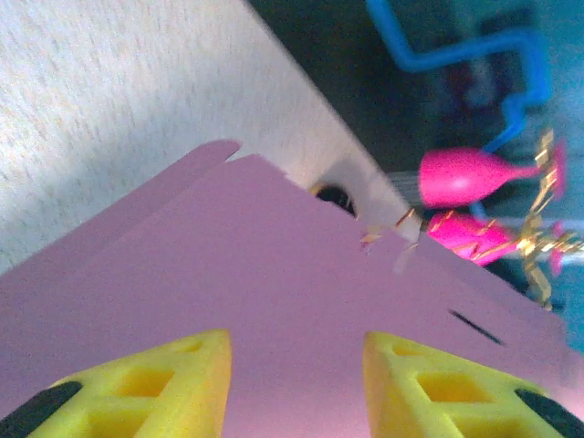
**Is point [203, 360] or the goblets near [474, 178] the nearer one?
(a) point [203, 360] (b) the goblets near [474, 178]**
a

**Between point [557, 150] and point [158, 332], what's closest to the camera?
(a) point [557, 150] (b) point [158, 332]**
b

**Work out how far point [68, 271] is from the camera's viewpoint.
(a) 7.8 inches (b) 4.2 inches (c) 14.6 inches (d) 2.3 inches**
a

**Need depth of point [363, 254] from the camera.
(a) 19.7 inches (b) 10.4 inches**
b

